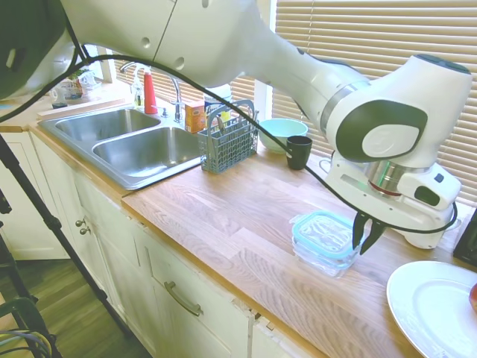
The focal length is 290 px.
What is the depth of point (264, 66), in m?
0.375
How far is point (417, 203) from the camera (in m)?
0.408
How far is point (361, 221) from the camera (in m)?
0.511
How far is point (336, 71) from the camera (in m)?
0.384
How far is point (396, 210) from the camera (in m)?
0.446
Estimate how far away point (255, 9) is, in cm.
25.5
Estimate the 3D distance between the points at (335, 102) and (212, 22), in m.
0.185
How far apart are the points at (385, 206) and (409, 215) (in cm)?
3.5
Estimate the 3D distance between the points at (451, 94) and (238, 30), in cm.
26.0
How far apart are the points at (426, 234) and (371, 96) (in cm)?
24.0
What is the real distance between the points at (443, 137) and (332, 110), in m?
0.149
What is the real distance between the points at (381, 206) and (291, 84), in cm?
24.1
